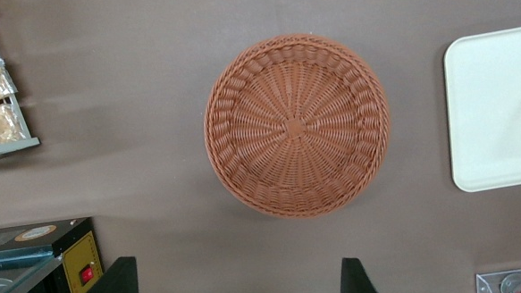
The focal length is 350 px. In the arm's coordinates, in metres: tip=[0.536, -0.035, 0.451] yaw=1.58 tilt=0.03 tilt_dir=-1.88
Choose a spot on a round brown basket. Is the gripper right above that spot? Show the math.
Round brown basket: pixel (296, 122)
Going straight down, the gripper lands at: (267, 142)
Gap right in the picture ~ 0.049 m
Gap up in the picture ~ 0.035 m
Picture right, in the arm's axes = (cos(yaw), sin(yaw)) = (cos(1.58), sin(1.58)) = (-0.009, 1.000)
Picture up, in the arm's axes = (-sin(yaw), cos(yaw)) = (-1.000, -0.009)
Move = gap right * picture right + gap up * picture up = 0.049 * (-0.009, 1.000) + 0.035 * (-1.000, -0.009) = (-0.035, 0.049) m
Target = tip + move = (0.536, -0.035) + (-0.035, 0.049) = (0.501, 0.014) m
Length of the move = sqrt((-0.035)**2 + 0.049**2) = 0.060 m
Lined up (within 0.02 m)? 0.060 >= 0.02, so no
